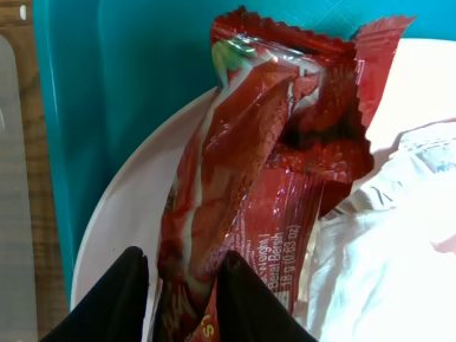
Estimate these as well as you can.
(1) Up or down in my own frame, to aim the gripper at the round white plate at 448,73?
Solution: up
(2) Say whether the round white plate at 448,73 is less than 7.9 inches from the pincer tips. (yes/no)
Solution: yes
